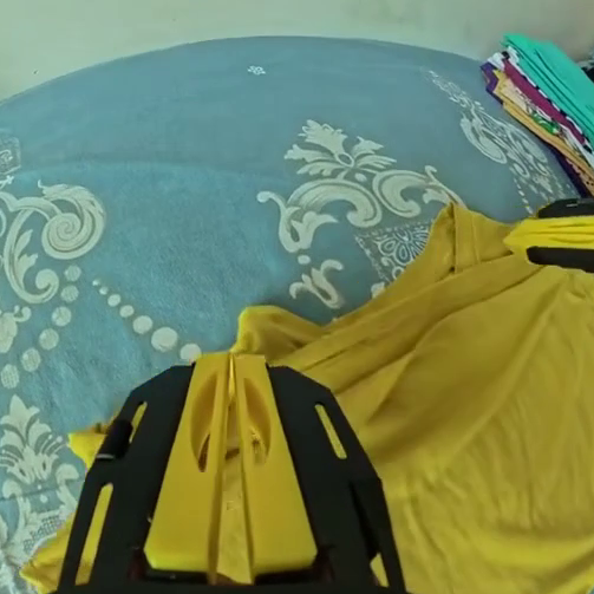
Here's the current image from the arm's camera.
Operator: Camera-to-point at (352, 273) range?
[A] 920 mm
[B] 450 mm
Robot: [B] 450 mm
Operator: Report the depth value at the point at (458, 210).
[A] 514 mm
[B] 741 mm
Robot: [A] 514 mm
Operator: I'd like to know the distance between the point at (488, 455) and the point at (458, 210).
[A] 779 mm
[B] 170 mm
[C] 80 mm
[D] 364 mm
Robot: [D] 364 mm
